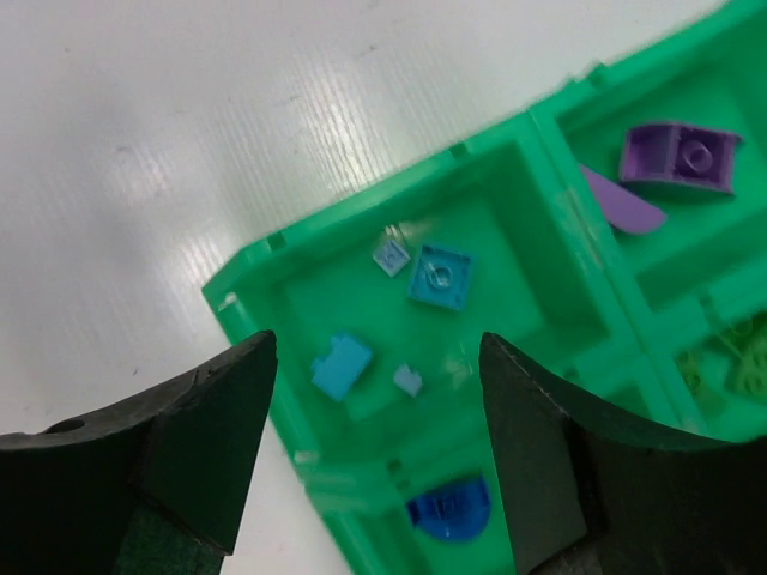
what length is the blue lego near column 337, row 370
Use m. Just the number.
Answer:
0.031
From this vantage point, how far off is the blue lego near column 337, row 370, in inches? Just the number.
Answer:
9.9
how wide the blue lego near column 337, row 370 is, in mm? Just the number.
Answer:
20
